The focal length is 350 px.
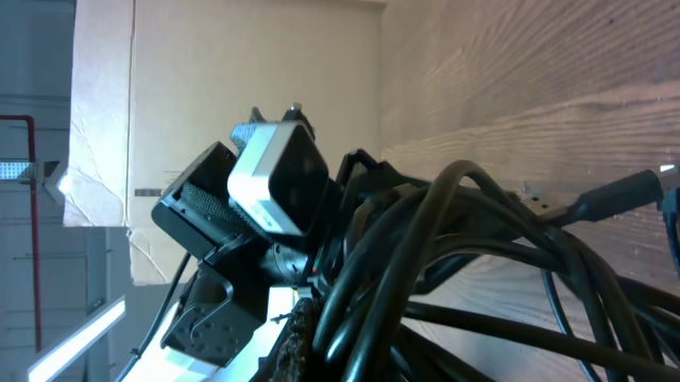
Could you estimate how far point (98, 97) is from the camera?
0.918m

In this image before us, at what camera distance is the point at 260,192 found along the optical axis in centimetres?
14.3

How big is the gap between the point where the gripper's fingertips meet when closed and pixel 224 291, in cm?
19.6

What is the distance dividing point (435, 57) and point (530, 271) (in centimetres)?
39.6

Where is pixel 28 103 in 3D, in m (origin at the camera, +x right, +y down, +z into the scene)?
(-2.770, -0.769, 3.064)

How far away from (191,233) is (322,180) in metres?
0.114

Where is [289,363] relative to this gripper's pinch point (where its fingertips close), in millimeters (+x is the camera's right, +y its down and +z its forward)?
(-8, -5, -35)

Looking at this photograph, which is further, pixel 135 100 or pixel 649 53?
pixel 135 100

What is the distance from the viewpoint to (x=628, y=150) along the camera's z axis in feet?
0.817

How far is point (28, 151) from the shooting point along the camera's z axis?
308.6 cm

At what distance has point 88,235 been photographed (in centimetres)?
374.1

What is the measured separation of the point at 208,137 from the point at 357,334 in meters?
0.951

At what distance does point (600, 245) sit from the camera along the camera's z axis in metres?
0.272

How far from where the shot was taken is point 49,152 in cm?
310.6

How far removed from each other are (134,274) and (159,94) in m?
0.493

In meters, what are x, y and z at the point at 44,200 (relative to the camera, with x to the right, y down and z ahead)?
(-2.896, 0.108, 3.375)

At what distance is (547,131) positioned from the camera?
330 mm

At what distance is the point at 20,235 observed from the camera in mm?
3261

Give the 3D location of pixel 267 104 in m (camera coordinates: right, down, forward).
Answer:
(-0.192, -0.233, 0.947)

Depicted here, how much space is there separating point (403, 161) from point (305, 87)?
0.374 m

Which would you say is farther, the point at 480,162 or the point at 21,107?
the point at 21,107

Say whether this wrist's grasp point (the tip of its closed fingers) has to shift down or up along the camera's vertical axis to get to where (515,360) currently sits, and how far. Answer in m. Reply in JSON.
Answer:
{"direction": "down", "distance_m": 0.152}

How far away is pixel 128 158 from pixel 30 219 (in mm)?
3339

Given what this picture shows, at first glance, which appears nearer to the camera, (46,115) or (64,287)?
(46,115)

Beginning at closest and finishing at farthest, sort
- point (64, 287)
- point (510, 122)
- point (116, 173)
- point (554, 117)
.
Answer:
point (554, 117) → point (510, 122) → point (116, 173) → point (64, 287)

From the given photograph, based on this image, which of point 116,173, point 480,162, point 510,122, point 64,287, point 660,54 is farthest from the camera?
point 64,287

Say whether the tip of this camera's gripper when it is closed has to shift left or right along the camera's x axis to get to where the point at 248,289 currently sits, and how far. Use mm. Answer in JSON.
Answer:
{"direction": "left", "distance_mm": 66}
